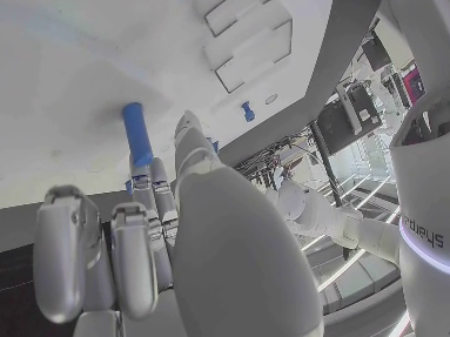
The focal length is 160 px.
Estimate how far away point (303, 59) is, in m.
0.15
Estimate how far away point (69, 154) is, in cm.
12.3
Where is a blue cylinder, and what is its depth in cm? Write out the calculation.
Pixel: (139, 145)
Edge pixels: (130, 103), (144, 165)
Size in the image = sqrt((144 - 130)^2 + (165 - 103)^2) = 64 px
True size ≈ 4.3 cm
Distance = focal length * true size / size in the image = 160 * 4.3 / 64 = 10.8 cm
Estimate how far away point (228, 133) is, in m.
0.28
